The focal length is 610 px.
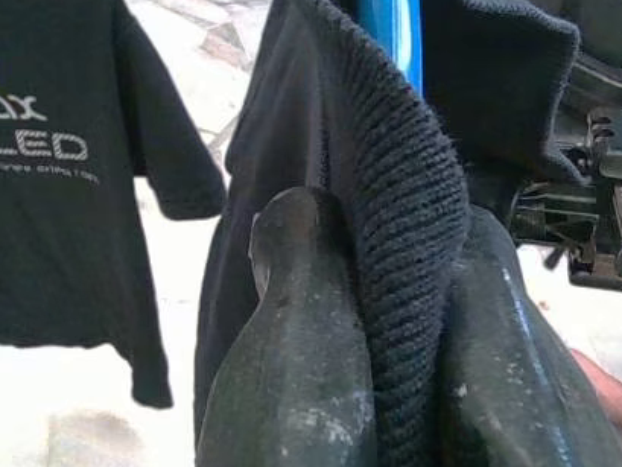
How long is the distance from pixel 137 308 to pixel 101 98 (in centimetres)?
26.2

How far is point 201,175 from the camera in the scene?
51.9 cm

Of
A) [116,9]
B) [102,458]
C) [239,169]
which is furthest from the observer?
[102,458]

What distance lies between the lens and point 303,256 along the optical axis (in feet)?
0.228

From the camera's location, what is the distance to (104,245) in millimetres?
603

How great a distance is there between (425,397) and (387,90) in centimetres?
3.2

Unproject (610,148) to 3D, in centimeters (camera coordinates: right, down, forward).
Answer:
(10.3, -2.9, 20.4)

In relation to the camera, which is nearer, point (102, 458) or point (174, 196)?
point (174, 196)

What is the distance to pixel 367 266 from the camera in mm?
65

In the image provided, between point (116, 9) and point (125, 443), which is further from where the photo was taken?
point (125, 443)

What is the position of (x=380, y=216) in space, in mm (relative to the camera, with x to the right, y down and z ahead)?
(7, -2, 65)

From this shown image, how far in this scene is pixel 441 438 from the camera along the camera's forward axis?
0.196 ft

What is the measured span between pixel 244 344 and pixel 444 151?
0.096ft

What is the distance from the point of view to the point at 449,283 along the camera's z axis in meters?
0.066

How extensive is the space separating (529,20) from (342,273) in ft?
0.212

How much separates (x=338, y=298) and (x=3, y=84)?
1.592 feet

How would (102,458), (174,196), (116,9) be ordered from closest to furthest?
(116,9) < (174,196) < (102,458)

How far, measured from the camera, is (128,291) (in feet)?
2.082

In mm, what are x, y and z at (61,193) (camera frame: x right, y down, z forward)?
(-230, -36, 562)

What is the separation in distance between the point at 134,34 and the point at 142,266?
0.263 metres

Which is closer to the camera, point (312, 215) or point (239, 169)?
point (312, 215)

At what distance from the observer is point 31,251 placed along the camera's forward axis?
2.066ft

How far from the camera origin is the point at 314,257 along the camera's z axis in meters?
0.069
